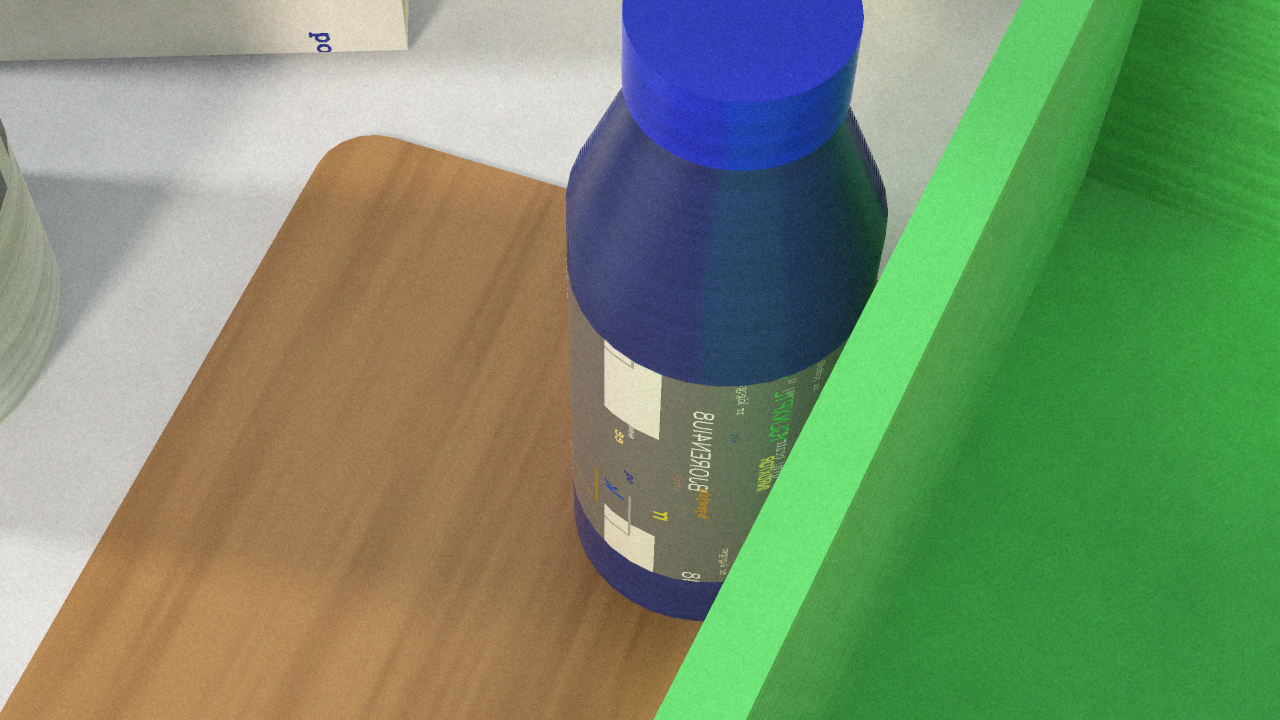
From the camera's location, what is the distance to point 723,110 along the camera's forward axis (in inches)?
9.21

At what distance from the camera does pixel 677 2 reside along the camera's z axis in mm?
241

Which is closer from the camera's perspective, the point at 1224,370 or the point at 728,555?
the point at 728,555

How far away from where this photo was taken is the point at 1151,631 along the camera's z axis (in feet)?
1.086

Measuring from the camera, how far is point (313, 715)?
0.324 meters

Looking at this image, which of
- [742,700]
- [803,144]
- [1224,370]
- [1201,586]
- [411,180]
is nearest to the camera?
[742,700]

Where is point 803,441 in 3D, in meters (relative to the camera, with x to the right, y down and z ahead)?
(0.018, 0.009, 0.214)

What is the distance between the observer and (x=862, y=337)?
0.729ft

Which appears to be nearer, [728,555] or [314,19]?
[728,555]

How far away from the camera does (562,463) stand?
0.351 m

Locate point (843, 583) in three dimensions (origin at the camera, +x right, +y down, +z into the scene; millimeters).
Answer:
(25, 27, 239)

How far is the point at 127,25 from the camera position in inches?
15.55

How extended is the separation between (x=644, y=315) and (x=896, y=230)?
13.2 cm

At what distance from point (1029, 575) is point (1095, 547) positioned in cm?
1.3

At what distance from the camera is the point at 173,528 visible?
0.343 meters

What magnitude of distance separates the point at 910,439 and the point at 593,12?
190 mm

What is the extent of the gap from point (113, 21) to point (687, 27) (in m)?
0.194
